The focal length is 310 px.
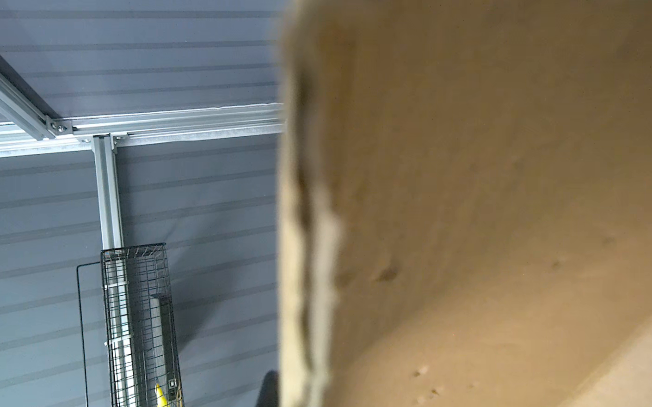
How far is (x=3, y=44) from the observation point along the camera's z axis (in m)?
0.34

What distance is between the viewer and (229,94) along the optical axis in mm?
596

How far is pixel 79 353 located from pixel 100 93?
422 millimetres

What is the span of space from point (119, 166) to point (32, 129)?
0.14 m

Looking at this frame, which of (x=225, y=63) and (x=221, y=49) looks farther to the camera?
(x=225, y=63)

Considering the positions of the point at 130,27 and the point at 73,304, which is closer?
the point at 130,27

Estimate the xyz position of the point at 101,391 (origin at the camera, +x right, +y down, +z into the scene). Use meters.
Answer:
(-0.391, 0.308, 0.492)

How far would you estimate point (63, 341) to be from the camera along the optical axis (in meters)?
0.48

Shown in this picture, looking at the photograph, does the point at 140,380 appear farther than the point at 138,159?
No

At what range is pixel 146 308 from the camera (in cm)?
54.0

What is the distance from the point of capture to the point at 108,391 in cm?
49.5

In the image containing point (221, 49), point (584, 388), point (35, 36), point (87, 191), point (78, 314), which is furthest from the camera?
point (87, 191)

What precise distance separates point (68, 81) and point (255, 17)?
0.988 feet

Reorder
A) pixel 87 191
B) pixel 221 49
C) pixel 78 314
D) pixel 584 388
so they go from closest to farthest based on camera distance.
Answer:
pixel 584 388, pixel 221 49, pixel 78 314, pixel 87 191

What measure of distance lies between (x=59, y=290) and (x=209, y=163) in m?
0.35

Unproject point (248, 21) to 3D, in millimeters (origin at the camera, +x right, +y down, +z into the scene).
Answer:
(-111, -240, 431)

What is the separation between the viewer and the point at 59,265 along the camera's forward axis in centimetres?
50.1

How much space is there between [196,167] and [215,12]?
304 mm

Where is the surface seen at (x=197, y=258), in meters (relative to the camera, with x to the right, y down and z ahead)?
(-0.259, 0.101, 0.591)

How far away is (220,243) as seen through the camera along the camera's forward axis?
61.3cm

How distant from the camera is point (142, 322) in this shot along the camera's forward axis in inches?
21.03

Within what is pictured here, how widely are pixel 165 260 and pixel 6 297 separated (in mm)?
313

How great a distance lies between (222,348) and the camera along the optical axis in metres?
0.58
